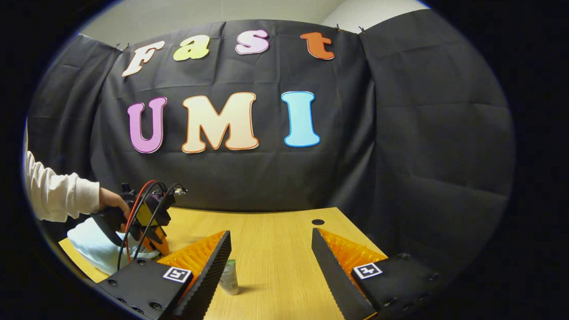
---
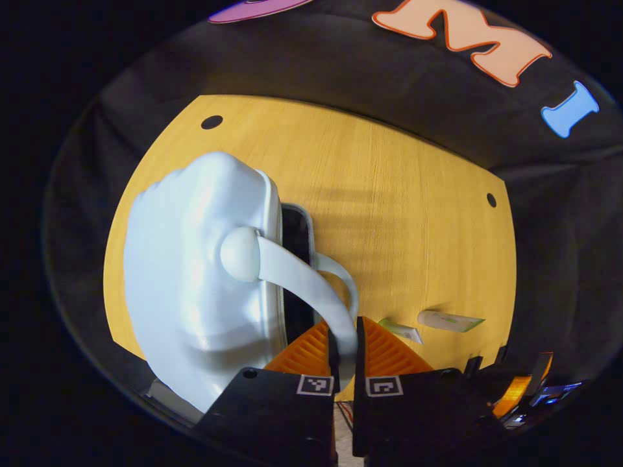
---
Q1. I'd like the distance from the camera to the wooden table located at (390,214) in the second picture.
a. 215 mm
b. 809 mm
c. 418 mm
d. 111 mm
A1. c

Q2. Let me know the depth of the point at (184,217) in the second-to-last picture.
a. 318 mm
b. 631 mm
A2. b

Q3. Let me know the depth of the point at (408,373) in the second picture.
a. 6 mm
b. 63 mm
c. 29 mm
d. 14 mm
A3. b

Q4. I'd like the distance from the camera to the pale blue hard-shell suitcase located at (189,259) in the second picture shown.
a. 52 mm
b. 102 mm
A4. b

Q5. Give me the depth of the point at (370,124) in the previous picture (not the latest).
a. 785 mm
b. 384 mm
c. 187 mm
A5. a

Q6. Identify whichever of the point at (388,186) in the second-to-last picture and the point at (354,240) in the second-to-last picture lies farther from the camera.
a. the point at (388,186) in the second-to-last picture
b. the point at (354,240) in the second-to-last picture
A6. a

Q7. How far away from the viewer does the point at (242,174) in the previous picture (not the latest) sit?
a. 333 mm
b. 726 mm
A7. b

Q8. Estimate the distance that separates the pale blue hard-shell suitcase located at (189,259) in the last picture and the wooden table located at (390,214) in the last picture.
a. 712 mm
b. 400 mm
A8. b

